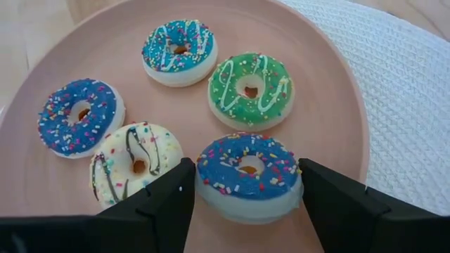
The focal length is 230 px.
In the camera image, which side of the pink plate located at (330, 92) is the gripper on: left or right?
=> Left
Moving the pink plate located at (330, 92) horizontally to reach the blue sprinkled mini donut: right or left?
=> Left
For the gripper to back away from the pink plate located at (330, 92), is the correct image-space direction up or down?
=> Down
To land on the blue sprinkled mini donut, should the pink plate located at (330, 92) move up or down on screen?
=> Down
